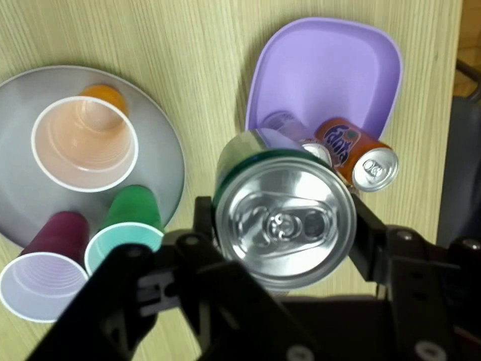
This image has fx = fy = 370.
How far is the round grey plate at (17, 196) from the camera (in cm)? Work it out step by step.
Real span ≈ 19.1 cm
Opposite edges: (57, 65), (81, 213)
Span in pixels = √((81 - 57)² + (213 - 65)²) = 150 px
Depth = focal length · real span / span in pixels = 370 · 19.1 / 150 = 47.1 cm
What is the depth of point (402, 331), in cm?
7.6
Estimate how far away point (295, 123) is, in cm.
45.9
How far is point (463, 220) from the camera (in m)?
0.863
